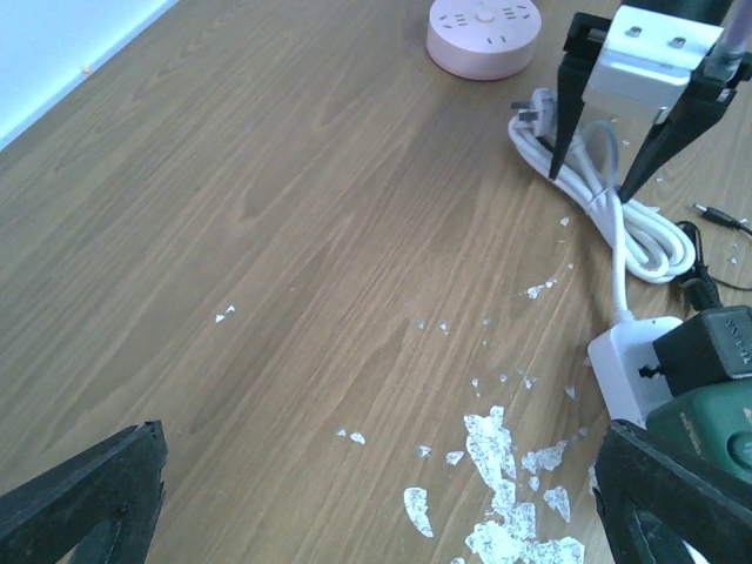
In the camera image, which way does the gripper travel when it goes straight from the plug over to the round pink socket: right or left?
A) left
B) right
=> A
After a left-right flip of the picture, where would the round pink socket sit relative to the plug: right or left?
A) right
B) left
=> A
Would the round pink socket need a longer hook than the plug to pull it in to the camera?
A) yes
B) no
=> A
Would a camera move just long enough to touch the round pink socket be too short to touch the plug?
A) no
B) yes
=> A
